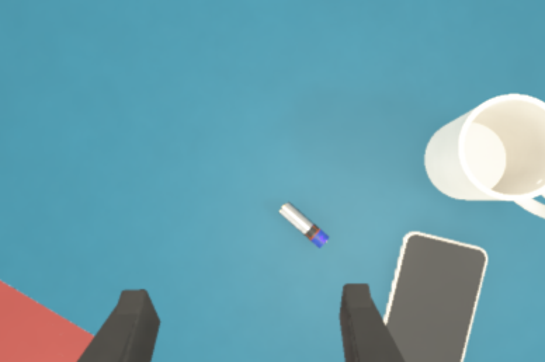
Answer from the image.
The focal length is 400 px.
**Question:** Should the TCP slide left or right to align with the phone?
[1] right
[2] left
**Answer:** 1

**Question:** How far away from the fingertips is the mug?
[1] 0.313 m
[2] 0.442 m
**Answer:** 1

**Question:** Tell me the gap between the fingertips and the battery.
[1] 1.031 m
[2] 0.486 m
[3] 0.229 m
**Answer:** 3

